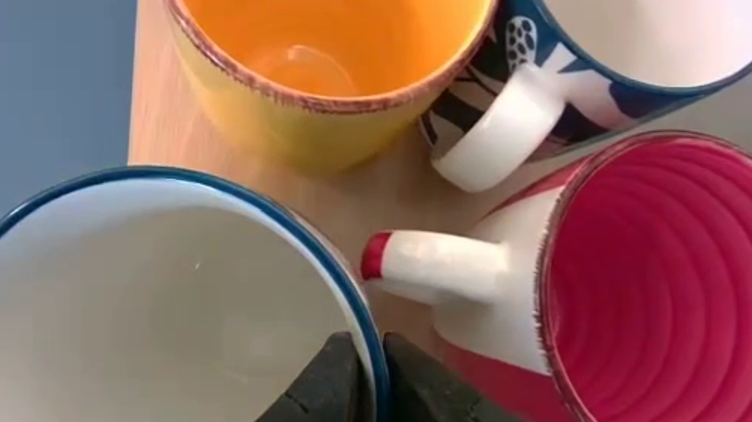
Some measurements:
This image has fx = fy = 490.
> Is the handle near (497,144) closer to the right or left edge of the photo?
Right
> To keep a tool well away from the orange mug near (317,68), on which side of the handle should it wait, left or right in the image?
Right
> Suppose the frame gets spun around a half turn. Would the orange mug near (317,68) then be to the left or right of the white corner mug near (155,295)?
Left
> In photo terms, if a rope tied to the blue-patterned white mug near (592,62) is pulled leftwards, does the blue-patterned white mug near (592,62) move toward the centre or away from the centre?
Toward the centre
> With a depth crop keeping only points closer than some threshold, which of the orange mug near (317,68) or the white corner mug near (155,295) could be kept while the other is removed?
The white corner mug
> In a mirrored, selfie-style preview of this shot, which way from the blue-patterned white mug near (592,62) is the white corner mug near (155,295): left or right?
Right
